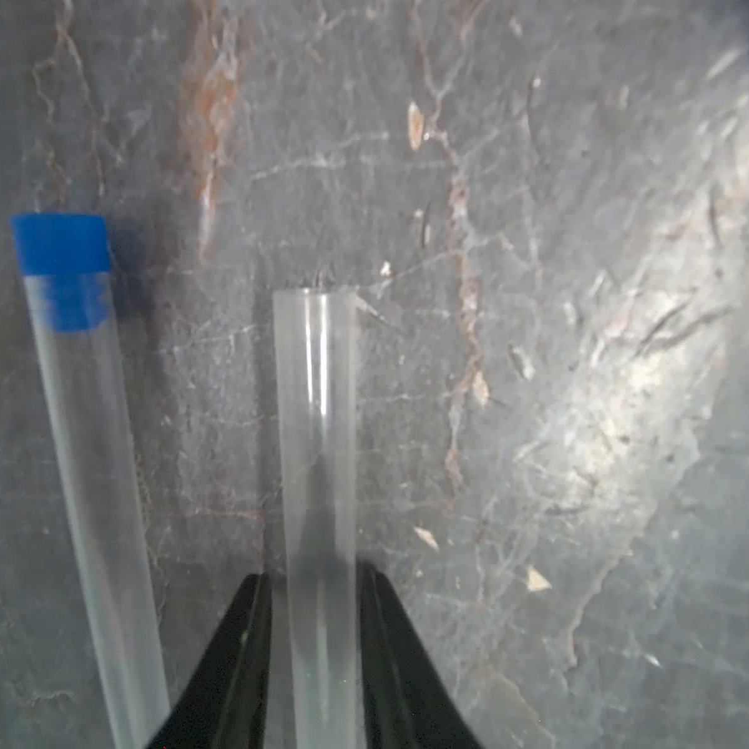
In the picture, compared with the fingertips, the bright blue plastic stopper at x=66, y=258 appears higher.
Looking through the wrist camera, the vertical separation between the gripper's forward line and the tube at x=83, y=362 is 1.8 inches up.
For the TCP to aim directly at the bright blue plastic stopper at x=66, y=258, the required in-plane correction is 1.8 inches to the left and 2.7 inches up.
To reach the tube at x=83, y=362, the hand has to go left.
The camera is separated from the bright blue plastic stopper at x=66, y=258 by 3.1 inches.
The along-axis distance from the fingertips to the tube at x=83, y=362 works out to 0.8 inches.
